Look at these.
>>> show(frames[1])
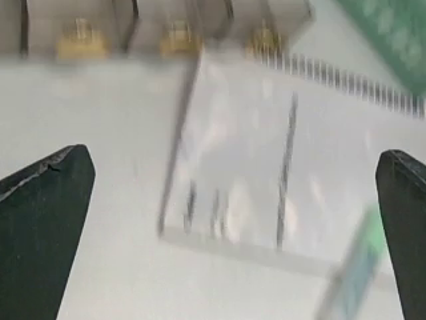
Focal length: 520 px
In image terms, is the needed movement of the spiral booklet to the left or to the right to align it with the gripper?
left
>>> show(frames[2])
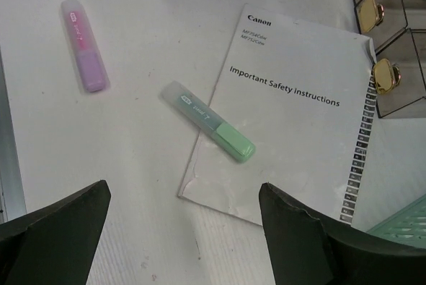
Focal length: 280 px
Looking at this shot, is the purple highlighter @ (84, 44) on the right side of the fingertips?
no
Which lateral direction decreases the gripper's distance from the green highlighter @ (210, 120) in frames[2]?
right
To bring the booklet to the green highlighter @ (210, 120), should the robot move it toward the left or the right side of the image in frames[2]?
left
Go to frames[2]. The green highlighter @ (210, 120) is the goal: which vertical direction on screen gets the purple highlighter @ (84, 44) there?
down
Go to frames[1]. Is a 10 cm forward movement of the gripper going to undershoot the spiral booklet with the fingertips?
yes
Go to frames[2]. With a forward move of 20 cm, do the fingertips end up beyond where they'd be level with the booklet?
yes
